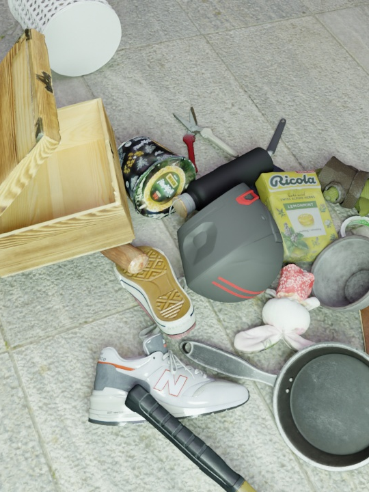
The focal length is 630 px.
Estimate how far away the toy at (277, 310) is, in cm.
105.7
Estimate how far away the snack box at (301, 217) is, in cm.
118.0
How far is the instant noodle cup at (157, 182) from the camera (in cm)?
117.6
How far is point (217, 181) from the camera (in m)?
1.157
